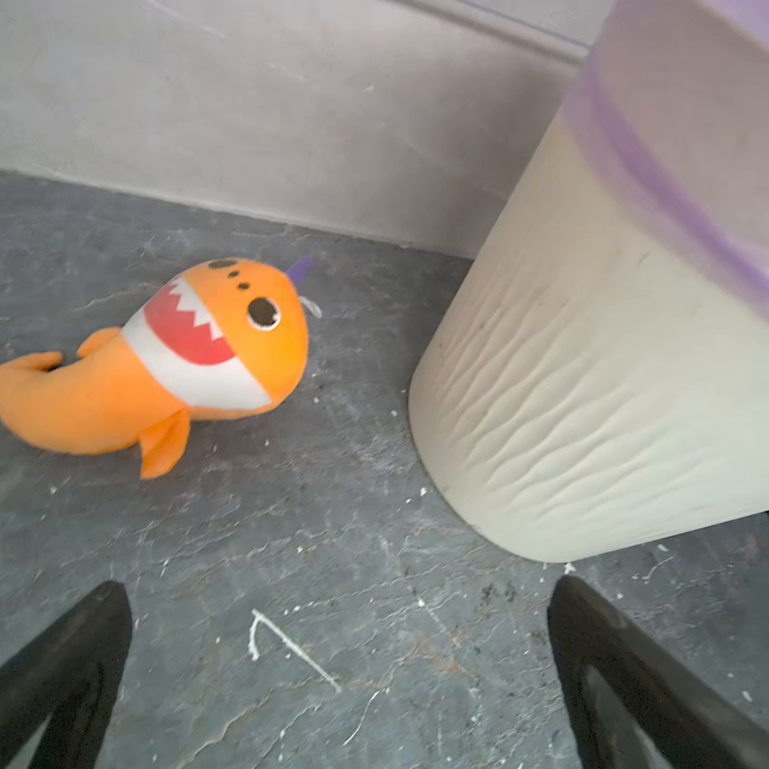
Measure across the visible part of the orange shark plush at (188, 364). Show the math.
True size ≈ 19.2 cm
Edges: (31, 445), (302, 307)
Size in the image = sqrt((302 - 31)^2 + (445 - 307)^2) = 304 px
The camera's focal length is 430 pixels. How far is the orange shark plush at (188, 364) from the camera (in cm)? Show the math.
Distance from the camera = focal length * true size / size in the image = 430 * 19.2 / 304 = 27.2 cm
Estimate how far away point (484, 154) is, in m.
0.48
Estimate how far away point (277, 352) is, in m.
0.28
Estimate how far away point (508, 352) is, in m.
0.25
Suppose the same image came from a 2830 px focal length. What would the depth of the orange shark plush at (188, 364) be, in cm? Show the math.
Distance from the camera = focal length * true size / size in the image = 2830 * 19.2 / 304 = 178.7 cm
